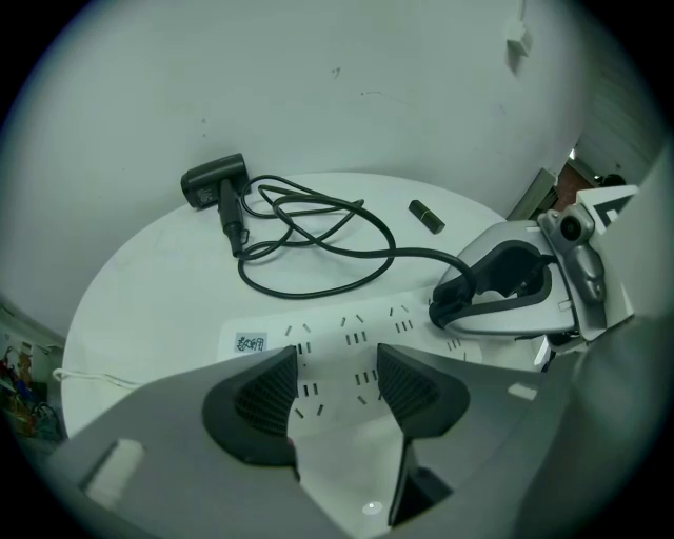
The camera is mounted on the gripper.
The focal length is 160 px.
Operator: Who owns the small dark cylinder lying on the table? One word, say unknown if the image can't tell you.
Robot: Unknown
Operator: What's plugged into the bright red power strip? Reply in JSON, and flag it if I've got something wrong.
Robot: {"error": "the power strip is white, not red", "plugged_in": "nothing visible in the sockets in view"}
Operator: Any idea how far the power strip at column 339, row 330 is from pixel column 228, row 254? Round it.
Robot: 17 centimetres
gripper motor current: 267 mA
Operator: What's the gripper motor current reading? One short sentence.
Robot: The gripper motor current is 267 mA.
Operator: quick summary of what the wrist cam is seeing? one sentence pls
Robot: A gripper is over a round white table holding a white power strip, a dark hair dryer-shaped device with a looped cord, a small dark cylinder, and a second gripper-like device on the right.
